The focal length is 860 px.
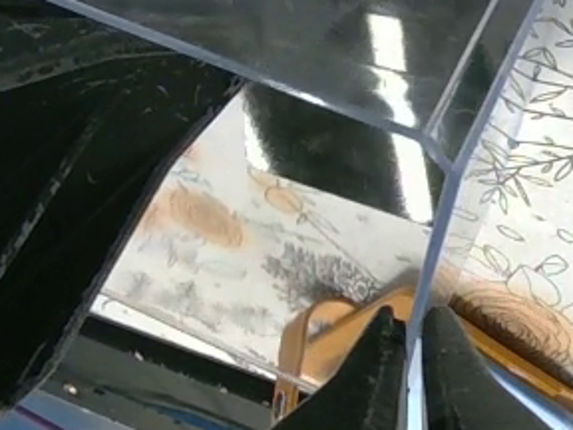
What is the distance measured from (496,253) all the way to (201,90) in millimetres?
102

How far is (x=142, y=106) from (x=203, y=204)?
134mm

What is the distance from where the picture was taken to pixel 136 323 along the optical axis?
402mm

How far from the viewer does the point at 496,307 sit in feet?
0.799

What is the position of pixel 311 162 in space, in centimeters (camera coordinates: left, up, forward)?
(-0.7, 1.4, 23.0)

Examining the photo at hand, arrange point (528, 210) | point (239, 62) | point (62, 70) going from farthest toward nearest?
point (528, 210)
point (239, 62)
point (62, 70)

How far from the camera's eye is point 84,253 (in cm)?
15.4

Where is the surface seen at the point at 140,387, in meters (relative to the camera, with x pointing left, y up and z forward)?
(0.076, -0.092, 0.479)

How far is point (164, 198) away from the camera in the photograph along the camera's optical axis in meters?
0.291

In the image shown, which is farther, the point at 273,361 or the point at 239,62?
the point at 273,361

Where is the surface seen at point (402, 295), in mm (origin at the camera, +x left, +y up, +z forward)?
(-35, -24, 251)

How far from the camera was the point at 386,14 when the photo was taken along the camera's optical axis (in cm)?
16.5

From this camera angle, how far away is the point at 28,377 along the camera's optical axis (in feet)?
0.479

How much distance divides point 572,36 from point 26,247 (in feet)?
0.337

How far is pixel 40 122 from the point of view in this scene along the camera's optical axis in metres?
0.134

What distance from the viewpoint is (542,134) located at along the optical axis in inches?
7.07

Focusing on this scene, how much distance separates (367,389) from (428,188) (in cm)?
11.7

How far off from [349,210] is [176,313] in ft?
0.490

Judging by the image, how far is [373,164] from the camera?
21.7 centimetres

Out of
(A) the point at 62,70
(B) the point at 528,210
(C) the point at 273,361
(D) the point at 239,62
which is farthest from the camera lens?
(C) the point at 273,361

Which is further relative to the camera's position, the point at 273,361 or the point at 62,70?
the point at 273,361

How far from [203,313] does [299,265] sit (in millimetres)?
84
